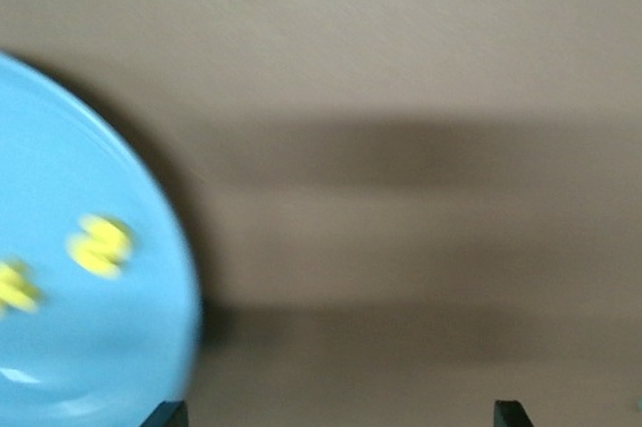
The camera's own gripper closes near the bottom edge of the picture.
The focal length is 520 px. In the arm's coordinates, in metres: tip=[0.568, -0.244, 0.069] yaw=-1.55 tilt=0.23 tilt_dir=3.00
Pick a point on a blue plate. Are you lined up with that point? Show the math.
Blue plate: at (48, 384)
Where the gripper would land: (358, 301)
Error right in the picture ≈ -0.146 m
Error up in the picture ≈ -0.038 m
Picture right, in the arm's axes = (cos(yaw), sin(yaw)) = (cos(-1.55), sin(-1.55)) = (0.021, -1.000)
Picture up, in the arm's axes = (-sin(yaw), cos(yaw)) = (1.000, 0.021)
Move = error right * picture right + error up * picture up = -0.146 * (0.021, -1.000) + (-0.038) * (1.000, 0.021) = (-0.041, 0.145) m
Target = tip + move = (0.568, -0.244) + (-0.041, 0.145) = (0.527, -0.099) m
Distance to move = sqrt((-0.041)^2 + 0.145^2) = 0.151 m
Lined up (within 0.02 m)? 0.151 >= 0.02, so no
